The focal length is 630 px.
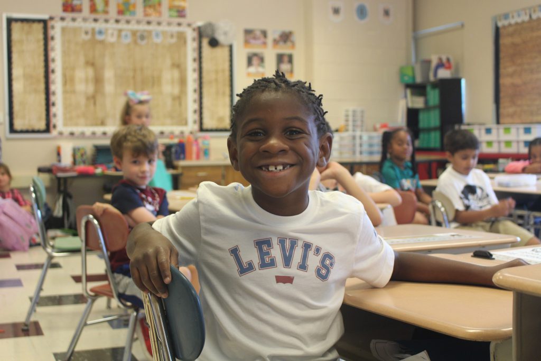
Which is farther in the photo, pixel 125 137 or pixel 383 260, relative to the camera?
pixel 125 137

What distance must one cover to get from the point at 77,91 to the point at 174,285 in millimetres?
6535

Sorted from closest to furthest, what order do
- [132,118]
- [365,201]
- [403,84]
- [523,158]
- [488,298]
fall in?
1. [488,298]
2. [365,201]
3. [132,118]
4. [523,158]
5. [403,84]

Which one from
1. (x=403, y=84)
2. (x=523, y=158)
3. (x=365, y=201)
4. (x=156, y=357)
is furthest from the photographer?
(x=403, y=84)

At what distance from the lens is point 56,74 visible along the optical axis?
23.0ft

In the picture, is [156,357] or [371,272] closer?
[156,357]

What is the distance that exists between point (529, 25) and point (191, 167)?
13.3 feet

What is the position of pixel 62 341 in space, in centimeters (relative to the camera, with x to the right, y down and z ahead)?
(-103, 80, 311)

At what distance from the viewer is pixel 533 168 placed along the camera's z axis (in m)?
5.34

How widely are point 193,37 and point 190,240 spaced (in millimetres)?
6517

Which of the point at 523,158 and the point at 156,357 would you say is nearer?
the point at 156,357

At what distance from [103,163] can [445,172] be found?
13.8 feet

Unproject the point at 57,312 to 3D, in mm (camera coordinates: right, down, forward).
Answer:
(-1232, 765, 3650)

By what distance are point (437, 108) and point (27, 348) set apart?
5987 mm

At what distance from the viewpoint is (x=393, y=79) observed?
8.42 metres

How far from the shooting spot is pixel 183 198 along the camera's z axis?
3602mm

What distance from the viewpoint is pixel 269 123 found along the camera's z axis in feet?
4.05

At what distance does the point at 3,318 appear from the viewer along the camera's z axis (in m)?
3.52

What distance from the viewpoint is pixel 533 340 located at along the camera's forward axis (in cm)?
104

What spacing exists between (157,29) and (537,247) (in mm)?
6269

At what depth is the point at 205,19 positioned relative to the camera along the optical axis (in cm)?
761

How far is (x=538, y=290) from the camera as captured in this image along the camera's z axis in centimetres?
92

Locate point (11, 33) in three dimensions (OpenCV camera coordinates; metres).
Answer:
(-2.81, -1.59, 6.82)
